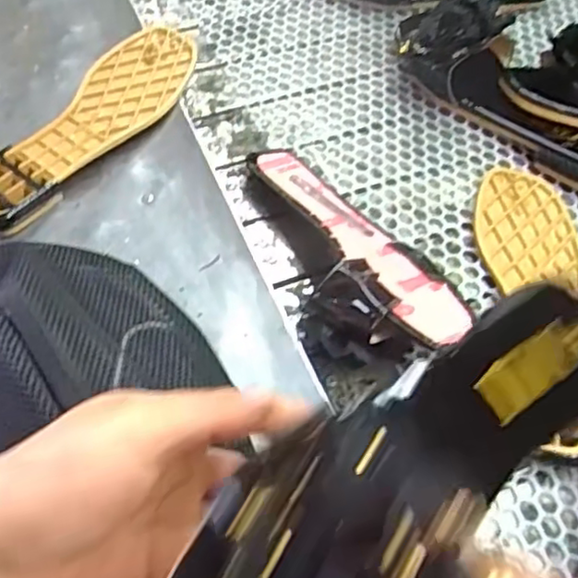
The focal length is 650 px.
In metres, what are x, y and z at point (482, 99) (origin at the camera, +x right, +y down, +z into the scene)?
(0.179, -0.177, 0.626)

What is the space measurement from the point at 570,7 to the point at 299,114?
357mm

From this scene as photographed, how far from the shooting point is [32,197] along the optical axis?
1.585 feet

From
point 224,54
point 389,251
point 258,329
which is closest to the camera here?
point 258,329

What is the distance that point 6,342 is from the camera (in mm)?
361

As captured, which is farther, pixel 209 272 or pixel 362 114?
pixel 362 114

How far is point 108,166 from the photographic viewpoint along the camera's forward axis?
1.742 ft

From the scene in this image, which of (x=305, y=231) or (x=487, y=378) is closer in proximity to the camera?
(x=487, y=378)

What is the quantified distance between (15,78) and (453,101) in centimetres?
40.8

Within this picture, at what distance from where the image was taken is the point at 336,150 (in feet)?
1.946

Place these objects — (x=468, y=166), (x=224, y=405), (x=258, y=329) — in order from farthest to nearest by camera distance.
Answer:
(x=468, y=166) > (x=258, y=329) > (x=224, y=405)

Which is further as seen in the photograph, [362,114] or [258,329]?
[362,114]

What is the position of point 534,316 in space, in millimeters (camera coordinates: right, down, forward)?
(108, 12, 298)

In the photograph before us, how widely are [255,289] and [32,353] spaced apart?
17.2 cm

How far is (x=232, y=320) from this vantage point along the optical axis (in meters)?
0.454

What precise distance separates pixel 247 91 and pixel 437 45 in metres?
0.177

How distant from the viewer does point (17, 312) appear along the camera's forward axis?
14.27 inches

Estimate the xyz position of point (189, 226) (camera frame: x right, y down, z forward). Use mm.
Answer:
(-78, -48, 500)

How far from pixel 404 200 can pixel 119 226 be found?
241mm

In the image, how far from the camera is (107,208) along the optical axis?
0.506 m

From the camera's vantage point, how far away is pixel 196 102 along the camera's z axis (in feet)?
2.013

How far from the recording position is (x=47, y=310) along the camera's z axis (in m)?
0.378

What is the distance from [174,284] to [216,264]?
0.117 ft
